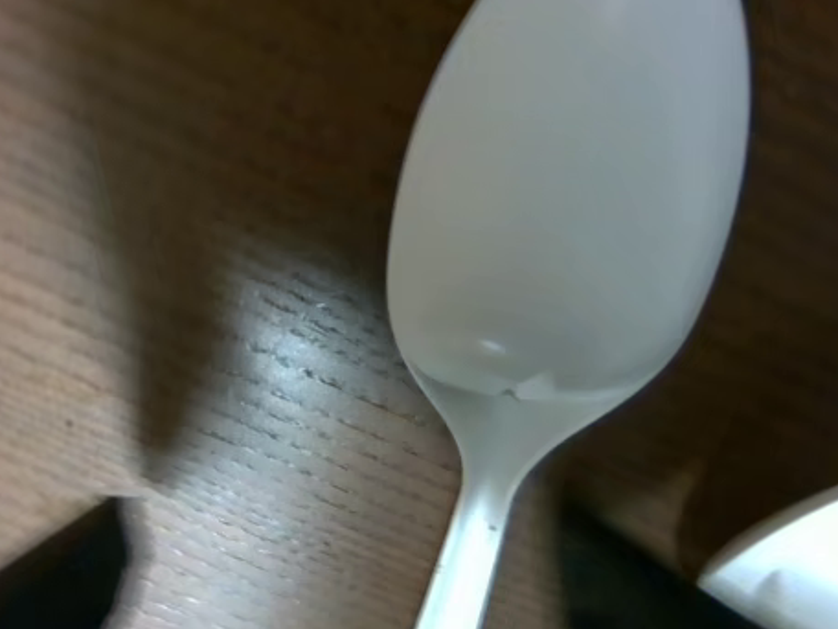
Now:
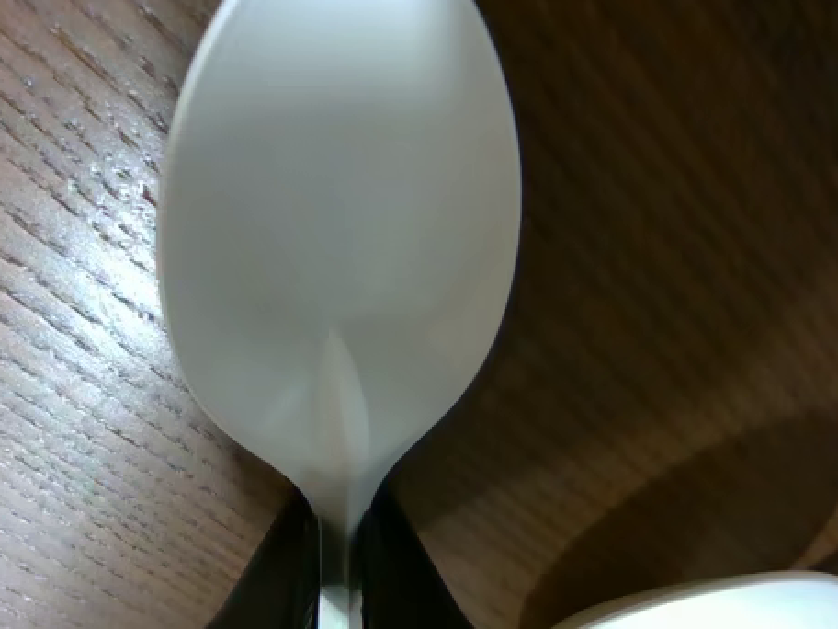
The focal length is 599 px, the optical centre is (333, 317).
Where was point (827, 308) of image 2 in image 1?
out of view
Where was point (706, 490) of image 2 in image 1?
out of view
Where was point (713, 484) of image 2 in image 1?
out of view
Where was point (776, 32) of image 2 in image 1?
out of view
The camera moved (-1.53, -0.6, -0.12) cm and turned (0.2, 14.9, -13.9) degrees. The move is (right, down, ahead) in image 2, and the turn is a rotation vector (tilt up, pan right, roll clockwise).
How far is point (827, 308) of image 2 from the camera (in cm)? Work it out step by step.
Same point in image 1: out of view, so can't triangulate
Depth by eye ≈ 7.8 cm
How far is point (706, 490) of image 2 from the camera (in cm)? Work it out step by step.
Same point in image 1: out of view, so can't triangulate
Depth by eye ≈ 9.3 cm
